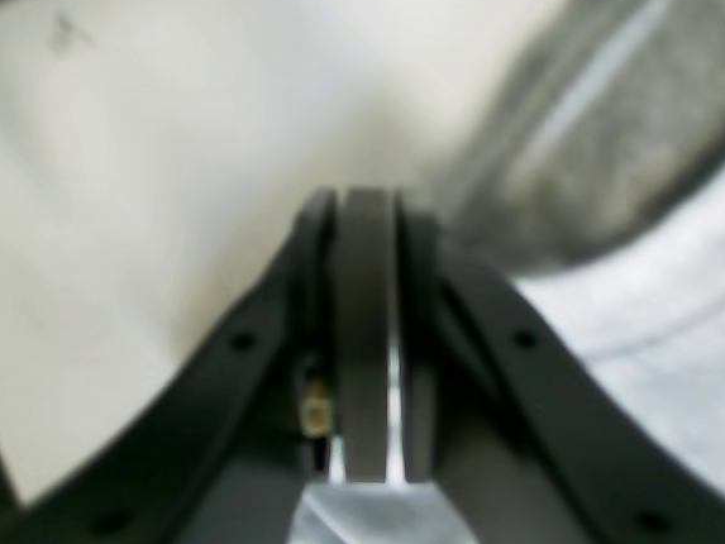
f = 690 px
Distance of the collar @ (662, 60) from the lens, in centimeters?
17.5 centimeters
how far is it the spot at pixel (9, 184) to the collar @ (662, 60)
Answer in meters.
0.207 meters
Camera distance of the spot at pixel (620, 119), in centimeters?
17.7 centimeters
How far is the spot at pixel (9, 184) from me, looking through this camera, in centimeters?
23.8 centimeters
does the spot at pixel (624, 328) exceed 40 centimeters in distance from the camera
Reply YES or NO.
NO
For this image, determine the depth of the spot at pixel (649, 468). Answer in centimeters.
6.4 centimeters
